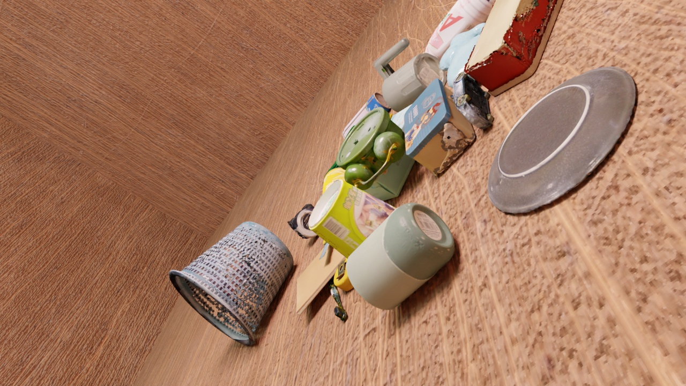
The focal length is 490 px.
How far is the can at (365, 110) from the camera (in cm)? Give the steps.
Edges: (342, 133), (387, 105)
Actual size ≈ 12.9 cm
Size in the image = √((387 - 342)² + (133 - 105)²) = 53 px
Depth = focal length × actual size / size in the image = 490 × 12.9 / 53 = 119.3 cm
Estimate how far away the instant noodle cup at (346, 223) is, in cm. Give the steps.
Edges: (367, 193), (329, 245)
Actual size ≈ 8.9 cm
Size in the image = √((367 - 329)² + (245 - 193)²) = 64 px
Depth = focal length × actual size / size in the image = 490 × 8.9 / 64 = 68.1 cm
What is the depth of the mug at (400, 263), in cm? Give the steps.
Edges: (361, 296), (440, 217)
Actual size ≈ 13.0 cm
Size in the image = √((440 - 361)² + (296 - 217)²) = 112 px
Depth = focal length × actual size / size in the image = 490 × 13.0 / 112 = 56.9 cm
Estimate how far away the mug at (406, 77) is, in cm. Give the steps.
Edges: (383, 98), (438, 60)
Actual size ≈ 13.0 cm
Size in the image = √((438 - 383)² + (98 - 60)²) = 67 px
Depth = focal length × actual size / size in the image = 490 × 13.0 / 67 = 95.1 cm
